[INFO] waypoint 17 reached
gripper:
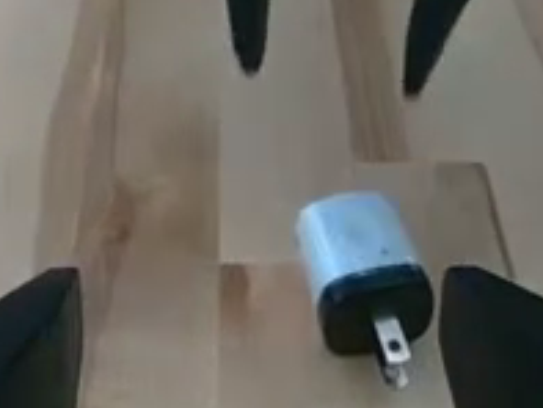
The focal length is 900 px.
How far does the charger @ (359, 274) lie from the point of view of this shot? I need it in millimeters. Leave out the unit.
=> 233
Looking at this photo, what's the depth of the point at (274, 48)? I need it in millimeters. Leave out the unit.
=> 337
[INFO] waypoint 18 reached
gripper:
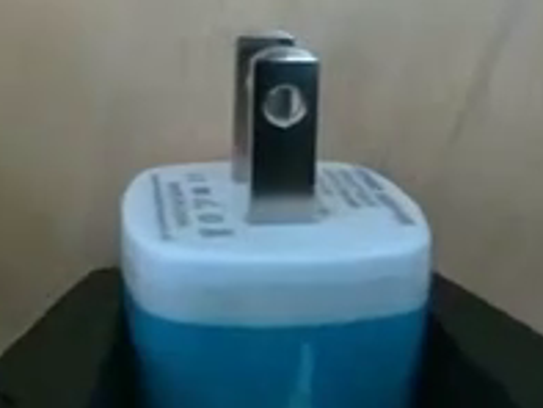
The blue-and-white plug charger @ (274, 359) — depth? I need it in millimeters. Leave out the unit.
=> 78
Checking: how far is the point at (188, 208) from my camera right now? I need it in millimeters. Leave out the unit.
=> 85
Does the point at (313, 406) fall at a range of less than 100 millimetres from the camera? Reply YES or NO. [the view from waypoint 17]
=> NO
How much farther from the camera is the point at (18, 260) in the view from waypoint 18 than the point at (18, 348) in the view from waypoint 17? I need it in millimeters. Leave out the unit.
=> 24
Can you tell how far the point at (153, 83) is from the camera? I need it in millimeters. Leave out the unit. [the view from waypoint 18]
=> 100
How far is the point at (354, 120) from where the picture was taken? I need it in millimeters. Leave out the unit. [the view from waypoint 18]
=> 105
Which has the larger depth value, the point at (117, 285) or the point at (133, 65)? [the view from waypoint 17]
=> point at (133, 65)
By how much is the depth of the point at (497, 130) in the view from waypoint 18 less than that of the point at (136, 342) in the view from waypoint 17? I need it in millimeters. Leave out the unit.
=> 141
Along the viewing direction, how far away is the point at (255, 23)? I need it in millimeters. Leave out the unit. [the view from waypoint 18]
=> 100
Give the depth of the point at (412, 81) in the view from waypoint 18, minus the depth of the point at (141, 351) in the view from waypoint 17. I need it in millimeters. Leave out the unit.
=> -143
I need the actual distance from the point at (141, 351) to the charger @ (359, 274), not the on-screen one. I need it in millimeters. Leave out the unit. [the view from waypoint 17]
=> 64
